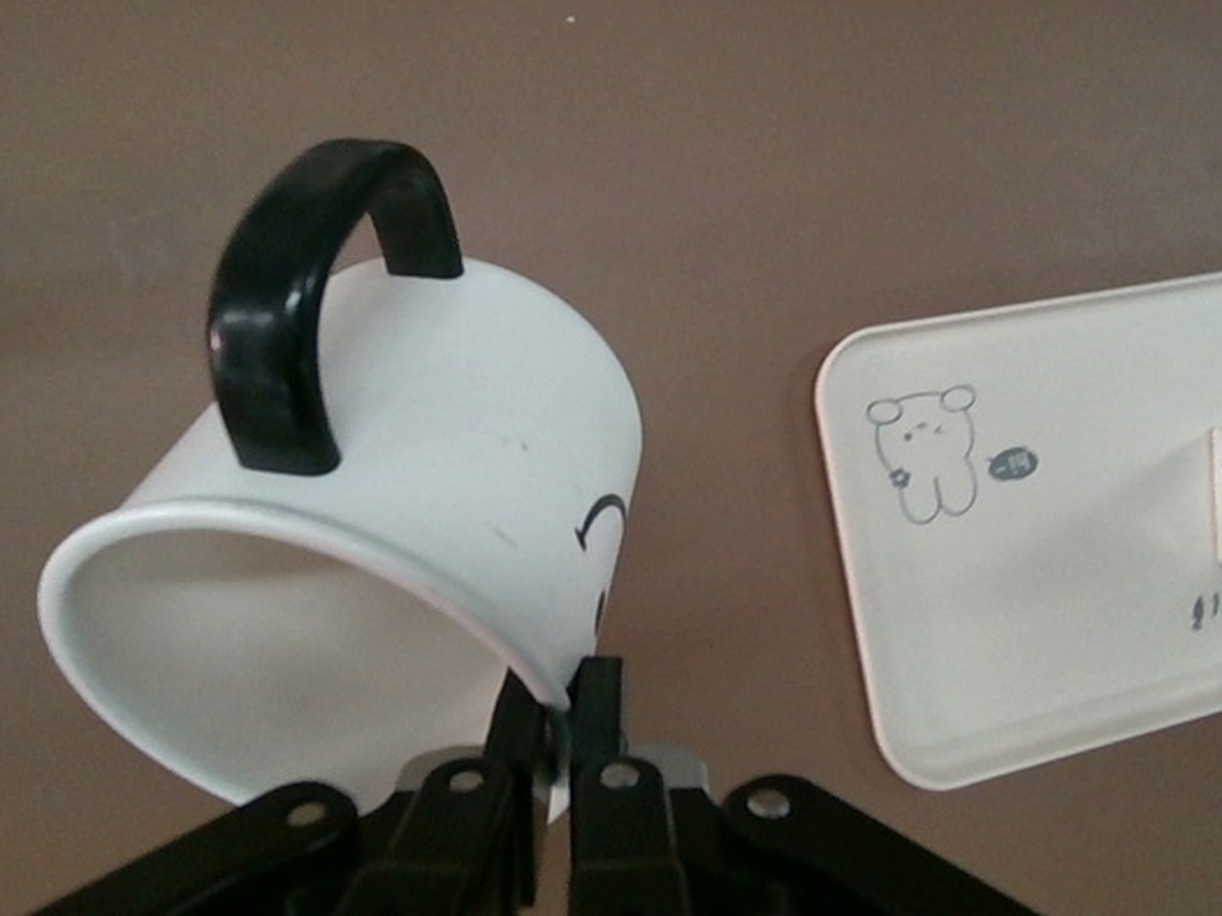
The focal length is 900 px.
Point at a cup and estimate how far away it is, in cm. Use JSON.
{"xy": [381, 527], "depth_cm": 12.8}
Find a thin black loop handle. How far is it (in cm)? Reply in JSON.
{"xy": [288, 237], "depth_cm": 12.2}
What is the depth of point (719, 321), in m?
0.43
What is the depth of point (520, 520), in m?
0.15
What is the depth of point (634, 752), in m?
0.13
